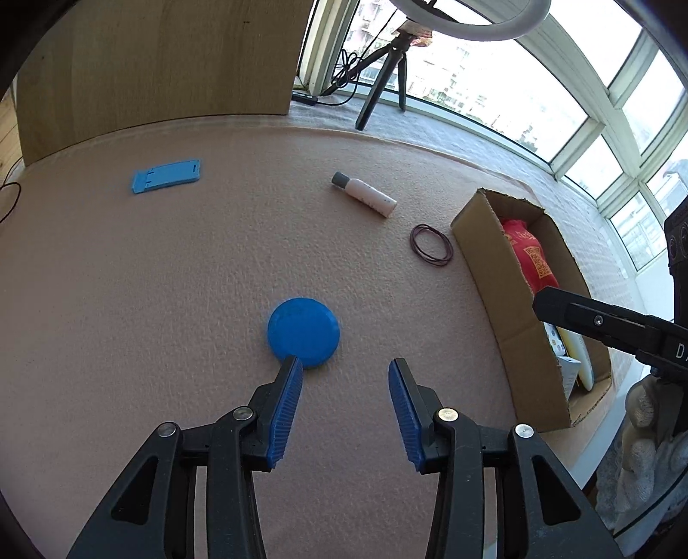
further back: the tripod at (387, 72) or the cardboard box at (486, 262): The tripod.
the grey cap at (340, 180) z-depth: 26 centimetres.
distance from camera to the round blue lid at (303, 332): 17 centimetres.
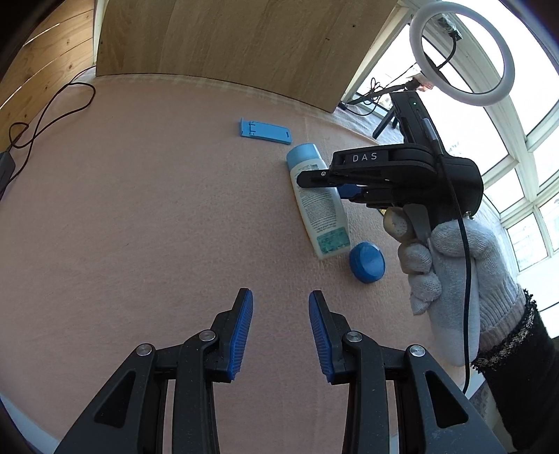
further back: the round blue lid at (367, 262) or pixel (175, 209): The round blue lid at (367, 262).
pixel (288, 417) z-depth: 14 centimetres.
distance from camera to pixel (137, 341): 13 centimetres.
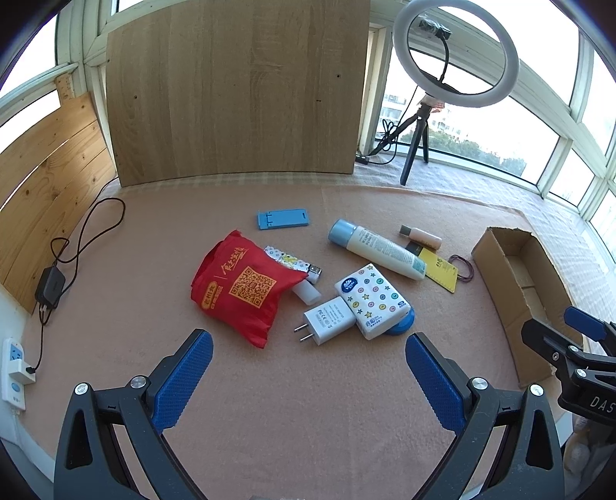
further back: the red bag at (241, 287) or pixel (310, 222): Pixel (310, 222).
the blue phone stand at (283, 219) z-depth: 36 centimetres.
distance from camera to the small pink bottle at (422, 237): 34 centimetres.
